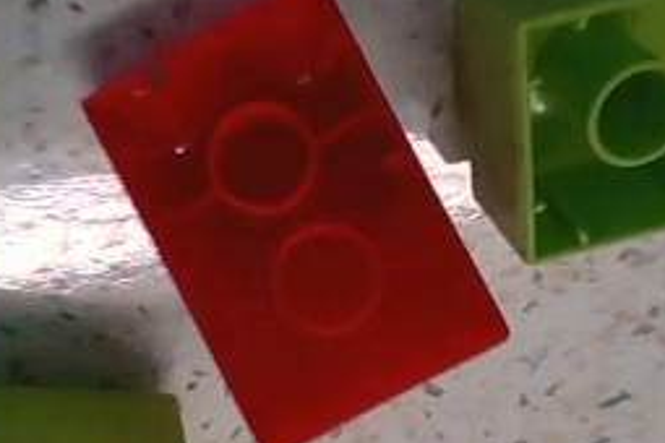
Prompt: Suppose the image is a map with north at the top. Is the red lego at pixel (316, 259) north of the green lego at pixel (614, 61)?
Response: No.

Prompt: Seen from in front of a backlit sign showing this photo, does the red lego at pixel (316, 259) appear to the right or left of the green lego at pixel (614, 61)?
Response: Left.

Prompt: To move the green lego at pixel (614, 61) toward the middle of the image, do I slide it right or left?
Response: Left.

